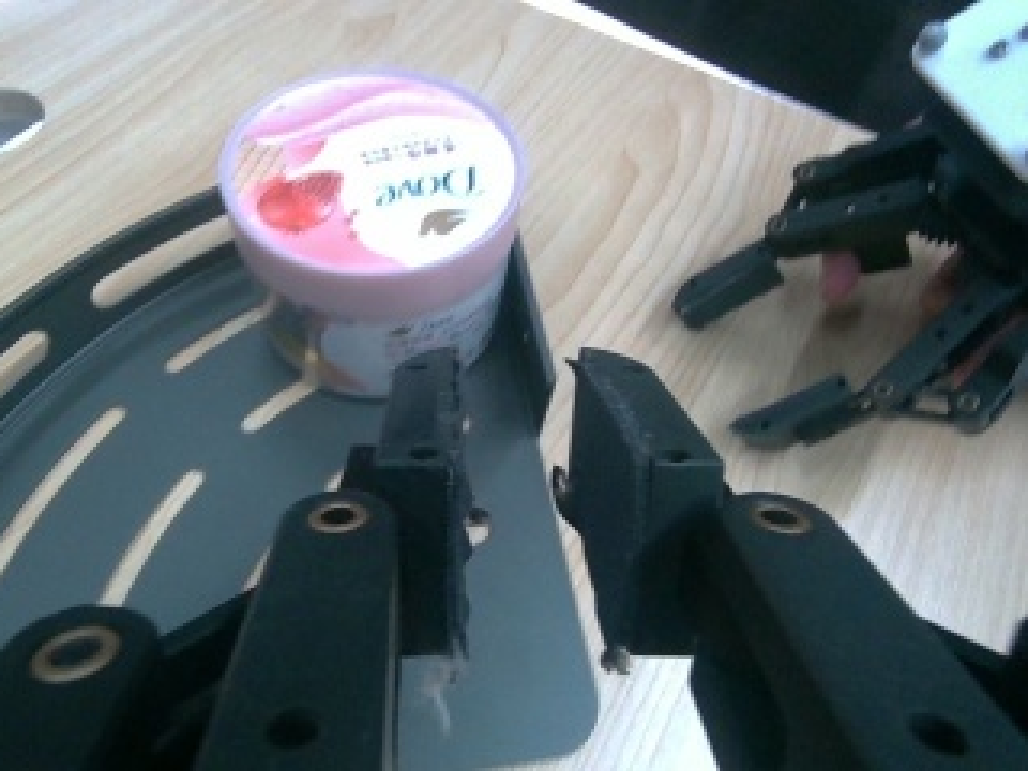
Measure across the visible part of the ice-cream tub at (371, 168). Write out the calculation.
True span ≈ 8.9 cm
Opposite edges: (249, 269), (520, 179)
Span in the image = √((520 − 249)² + (269 − 179)²) = 286 px
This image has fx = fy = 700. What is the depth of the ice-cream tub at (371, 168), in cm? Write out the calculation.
Distance = focal length × true span / span in the image = 700 × 8.9 / 286 = 21.8 cm
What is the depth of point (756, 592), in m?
0.064
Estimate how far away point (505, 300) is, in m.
0.262
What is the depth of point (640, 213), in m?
0.317
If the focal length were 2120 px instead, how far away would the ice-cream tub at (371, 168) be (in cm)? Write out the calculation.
Distance = focal length × true span / span in the image = 2120 × 8.9 / 286 = 66.0 cm
